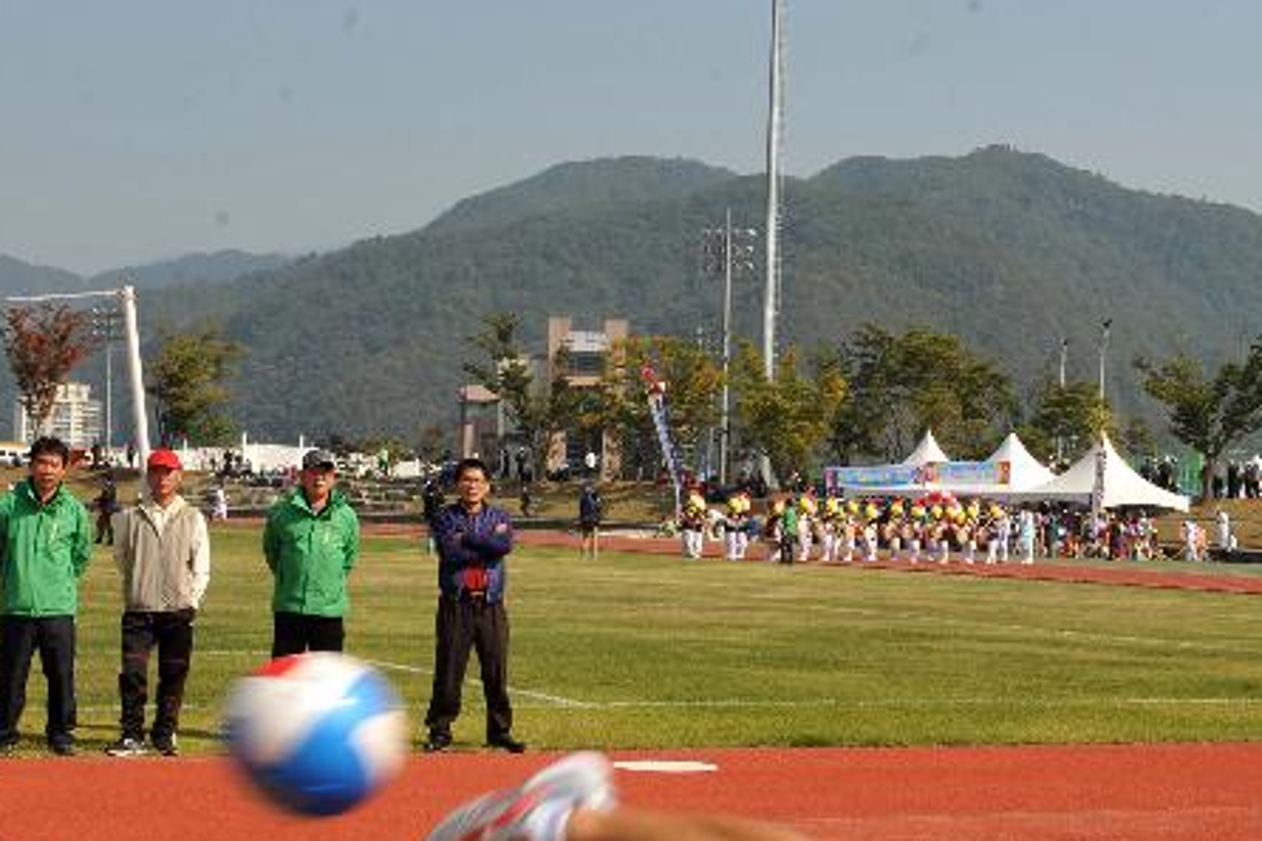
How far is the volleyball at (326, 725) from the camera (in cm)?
398.6
